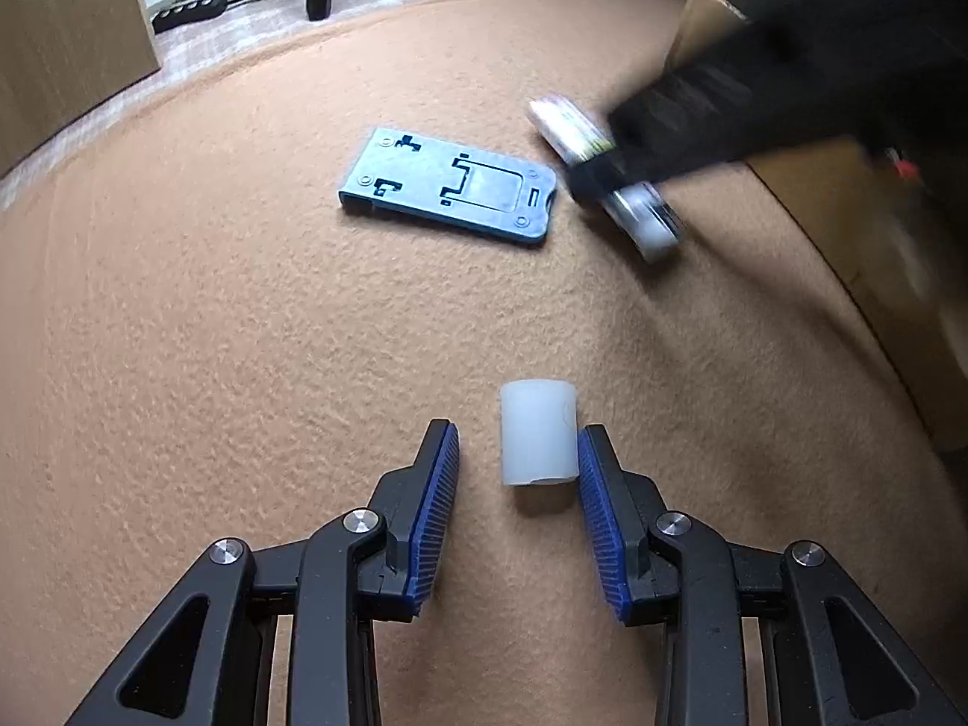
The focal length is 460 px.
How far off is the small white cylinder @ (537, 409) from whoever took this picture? approx. 12.0 centimeters
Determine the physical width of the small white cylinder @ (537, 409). approx. 2.0 centimeters
